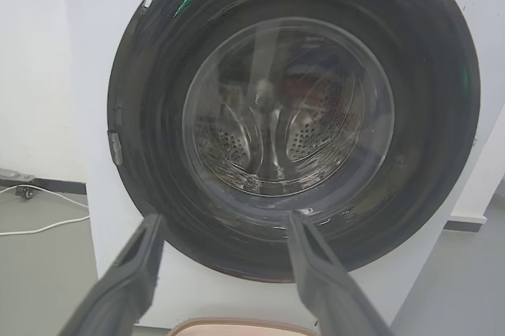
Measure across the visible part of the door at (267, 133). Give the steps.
Real size ≈ 48.8 cm
Opposite edges: (107, 133), (473, 133)
Size in the image = 473 - 107 = 366 px
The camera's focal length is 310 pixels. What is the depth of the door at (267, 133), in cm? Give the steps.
Depth = focal length · real size / size in the image = 310 · 48.8 / 366 = 41.3 cm
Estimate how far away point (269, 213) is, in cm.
53.1
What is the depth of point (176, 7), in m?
0.351
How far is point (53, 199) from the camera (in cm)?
112.2
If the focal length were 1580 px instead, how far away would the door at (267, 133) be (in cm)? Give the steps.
Depth = focal length · real size / size in the image = 1580 · 48.8 / 366 = 210.7 cm
